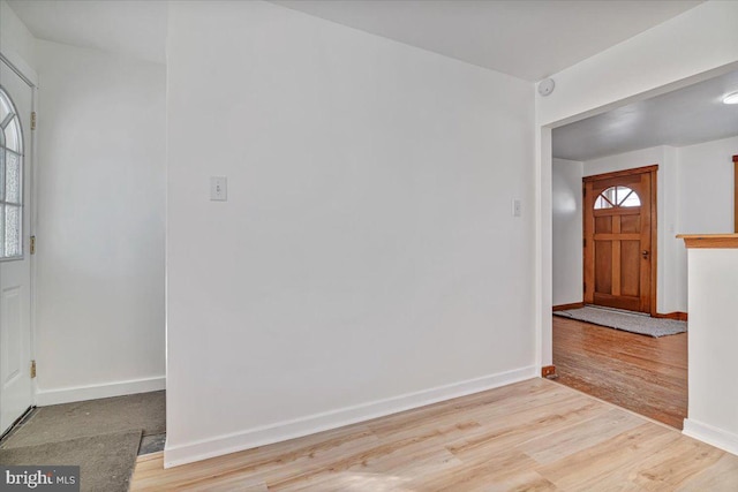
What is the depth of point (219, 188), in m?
1.85
